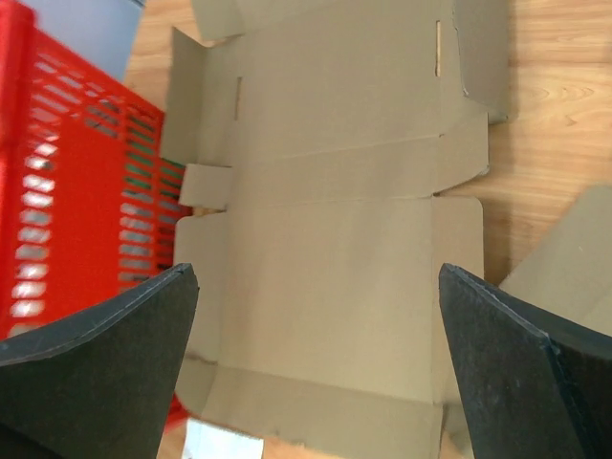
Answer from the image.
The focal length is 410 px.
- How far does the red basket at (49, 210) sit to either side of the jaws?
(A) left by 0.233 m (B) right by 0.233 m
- (A) left by 0.233 m
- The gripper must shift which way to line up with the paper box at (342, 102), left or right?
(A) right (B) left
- (A) right
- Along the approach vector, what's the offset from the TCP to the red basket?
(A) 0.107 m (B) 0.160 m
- (B) 0.160 m
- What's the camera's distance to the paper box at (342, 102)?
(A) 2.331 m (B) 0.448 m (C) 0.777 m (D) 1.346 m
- (B) 0.448 m
